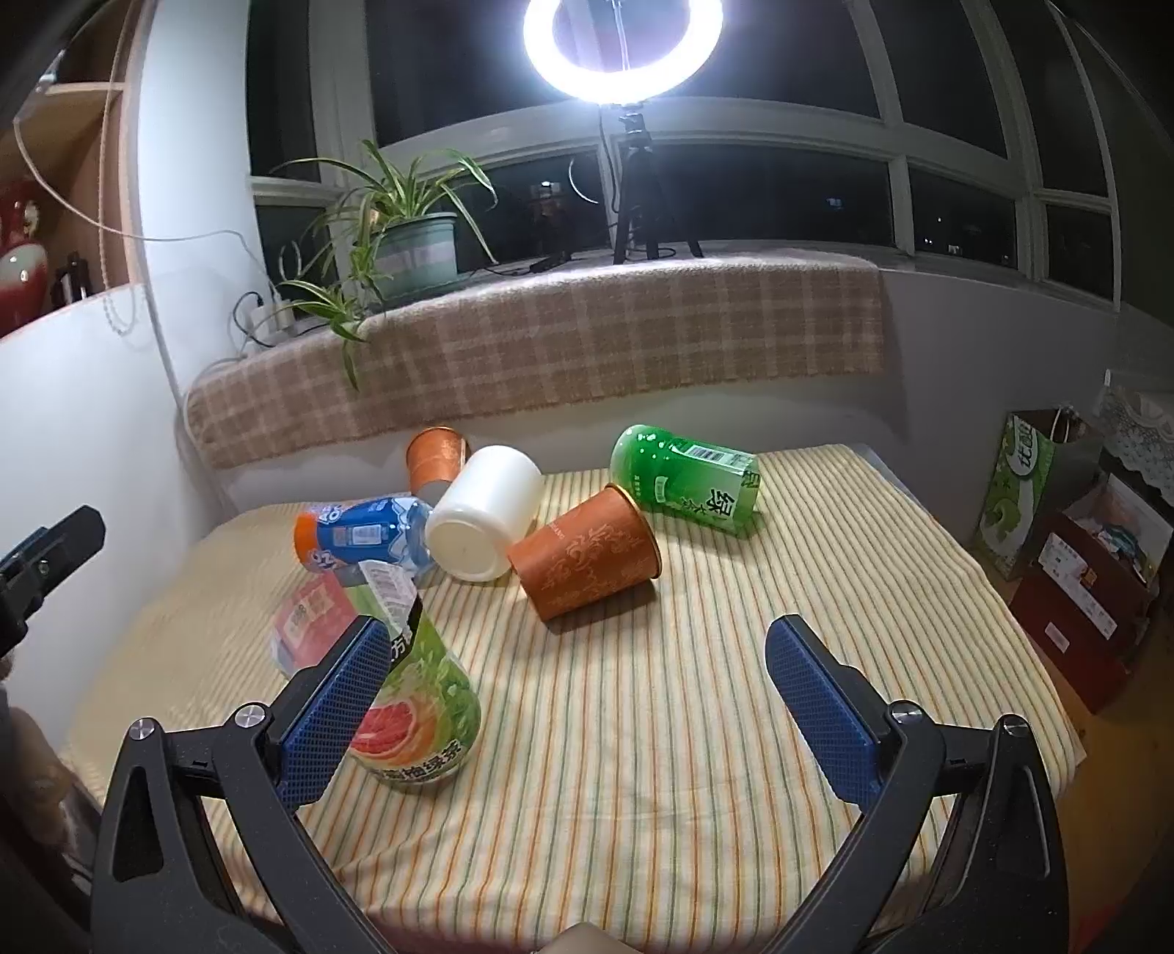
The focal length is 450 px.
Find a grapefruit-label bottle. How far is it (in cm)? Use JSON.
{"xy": [414, 704], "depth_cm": 17.6}
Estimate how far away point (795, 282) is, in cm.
40.4
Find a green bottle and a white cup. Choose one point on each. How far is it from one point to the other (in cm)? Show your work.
Green bottle: pixel (686, 487), depth ≈ 34.7 cm
White cup: pixel (483, 514), depth ≈ 31.3 cm
Gap across the image ≈ 15.2 cm
Depth gap = 34.7 - 31.3 = 3.4 cm
Distance = √(gap across the image² + depth gap²) = √(15.2² + 3.4²) = 15.6 cm
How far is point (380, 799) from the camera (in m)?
0.186
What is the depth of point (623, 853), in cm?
15.5
